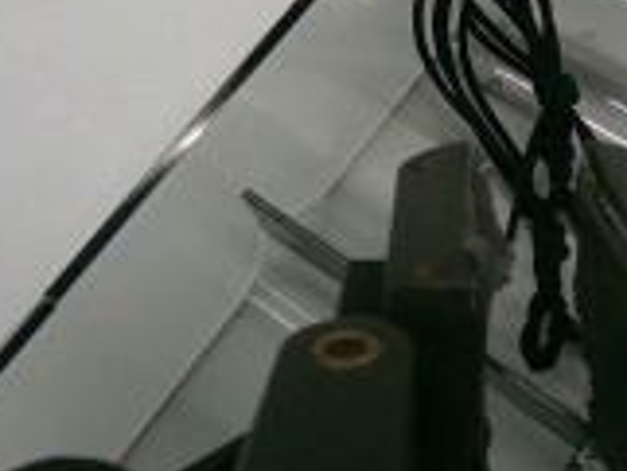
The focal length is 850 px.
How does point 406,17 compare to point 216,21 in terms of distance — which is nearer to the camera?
point 406,17

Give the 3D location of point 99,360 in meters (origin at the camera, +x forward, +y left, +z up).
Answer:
(0.125, 0.029, -0.017)

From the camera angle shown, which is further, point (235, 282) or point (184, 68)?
point (184, 68)

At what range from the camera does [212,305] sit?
14.4cm

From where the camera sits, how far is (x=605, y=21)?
0.147 m

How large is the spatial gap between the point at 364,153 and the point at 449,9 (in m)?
0.030

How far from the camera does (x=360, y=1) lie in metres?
0.126

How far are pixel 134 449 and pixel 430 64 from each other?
82 millimetres

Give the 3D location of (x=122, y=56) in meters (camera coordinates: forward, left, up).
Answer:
(0.175, 0.037, 0.036)

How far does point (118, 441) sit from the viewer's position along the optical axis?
0.474 ft

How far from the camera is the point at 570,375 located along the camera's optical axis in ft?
0.411

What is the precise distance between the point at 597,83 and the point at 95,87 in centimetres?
9.7

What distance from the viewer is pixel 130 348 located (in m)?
0.131

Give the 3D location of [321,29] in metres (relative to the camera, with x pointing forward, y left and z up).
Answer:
(0.122, -0.001, 0.030)

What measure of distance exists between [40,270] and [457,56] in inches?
3.33

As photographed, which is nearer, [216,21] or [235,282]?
[235,282]

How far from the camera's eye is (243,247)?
14.1 centimetres

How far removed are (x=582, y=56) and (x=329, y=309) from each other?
6.4cm

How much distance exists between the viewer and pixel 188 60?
0.171 m

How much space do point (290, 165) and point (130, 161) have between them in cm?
4.3

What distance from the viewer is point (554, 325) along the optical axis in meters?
0.120
